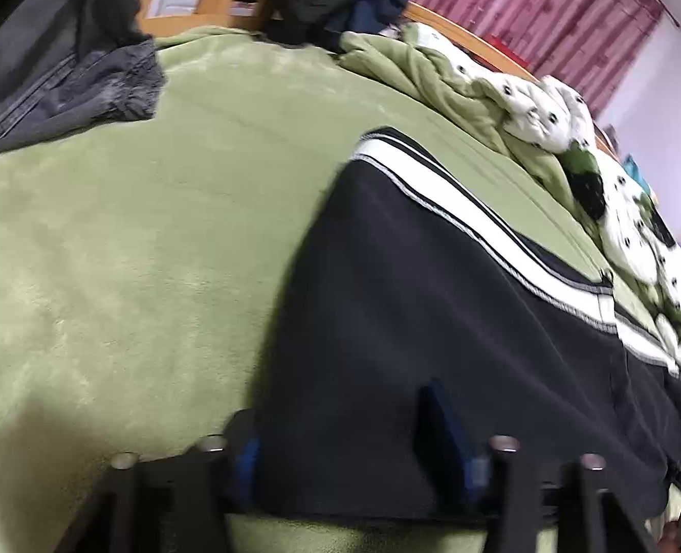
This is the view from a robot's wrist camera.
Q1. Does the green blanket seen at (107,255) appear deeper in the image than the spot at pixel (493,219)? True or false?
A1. False

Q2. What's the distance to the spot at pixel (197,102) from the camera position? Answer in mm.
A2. 245

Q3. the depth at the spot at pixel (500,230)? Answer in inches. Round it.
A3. 9

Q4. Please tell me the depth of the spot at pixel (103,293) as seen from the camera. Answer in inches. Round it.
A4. 4

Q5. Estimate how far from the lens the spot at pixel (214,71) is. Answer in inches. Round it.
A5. 12

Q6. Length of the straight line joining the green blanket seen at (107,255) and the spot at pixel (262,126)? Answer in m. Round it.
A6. 0.18

